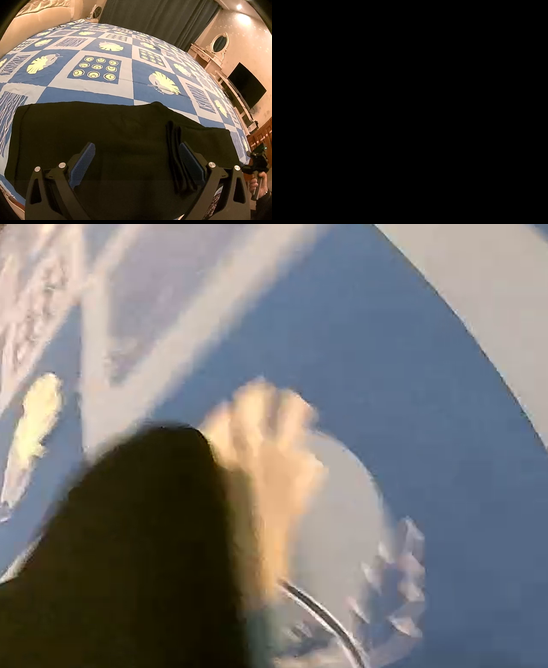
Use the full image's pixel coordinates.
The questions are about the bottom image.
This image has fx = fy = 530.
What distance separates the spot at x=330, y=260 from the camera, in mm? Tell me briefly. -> Roughly 220 mm from the viewpoint.
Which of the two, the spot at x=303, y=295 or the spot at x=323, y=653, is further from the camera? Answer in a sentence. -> The farther one is the spot at x=303, y=295.
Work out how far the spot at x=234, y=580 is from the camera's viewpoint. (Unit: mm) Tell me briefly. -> Roughly 199 mm from the viewpoint.
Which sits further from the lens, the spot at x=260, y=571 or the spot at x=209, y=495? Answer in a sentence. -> The spot at x=209, y=495, it's more distant.
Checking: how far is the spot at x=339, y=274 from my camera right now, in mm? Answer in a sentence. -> Its depth is about 213 mm.
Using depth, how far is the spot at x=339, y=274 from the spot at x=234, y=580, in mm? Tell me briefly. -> Roughly 133 mm in a straight line.
